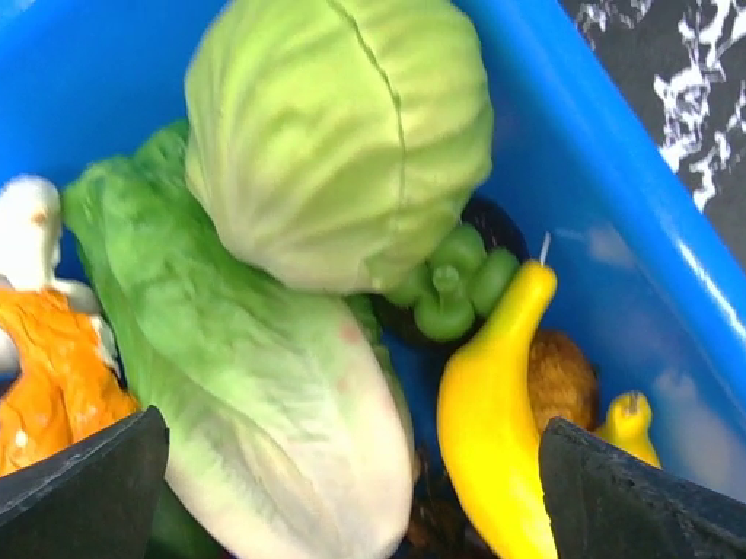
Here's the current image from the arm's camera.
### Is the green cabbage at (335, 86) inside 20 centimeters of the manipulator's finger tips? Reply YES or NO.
YES.

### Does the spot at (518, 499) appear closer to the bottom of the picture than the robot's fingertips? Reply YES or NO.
YES.

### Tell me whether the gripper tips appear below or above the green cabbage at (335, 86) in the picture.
Below.

